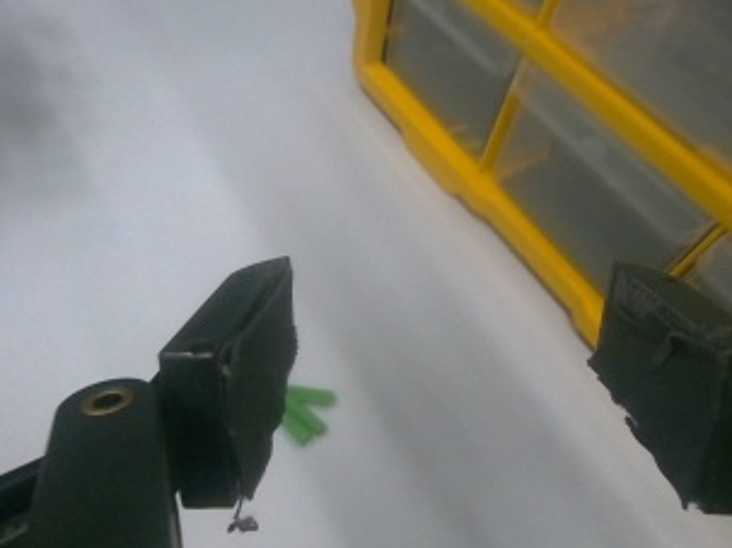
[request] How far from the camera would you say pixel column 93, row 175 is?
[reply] 31.7 cm
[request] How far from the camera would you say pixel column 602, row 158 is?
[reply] 23.0 cm
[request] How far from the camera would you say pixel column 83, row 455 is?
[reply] 5.9 cm
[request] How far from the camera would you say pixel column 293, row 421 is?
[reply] 24.6 cm
